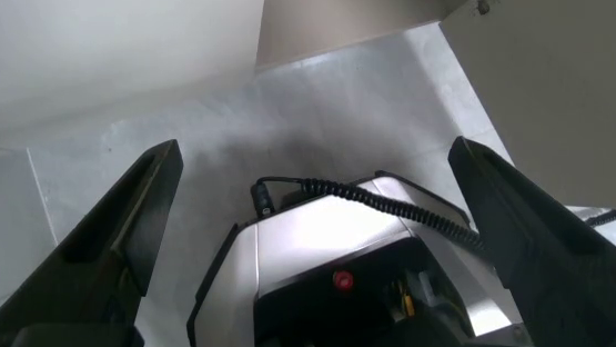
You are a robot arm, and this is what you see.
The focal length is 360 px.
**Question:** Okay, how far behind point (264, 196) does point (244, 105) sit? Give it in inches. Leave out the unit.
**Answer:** 8.1

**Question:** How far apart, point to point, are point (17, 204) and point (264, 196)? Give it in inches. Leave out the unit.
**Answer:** 16.4

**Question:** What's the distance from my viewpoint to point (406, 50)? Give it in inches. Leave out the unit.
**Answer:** 32.0

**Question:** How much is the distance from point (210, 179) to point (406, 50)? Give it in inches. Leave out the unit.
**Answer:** 20.2

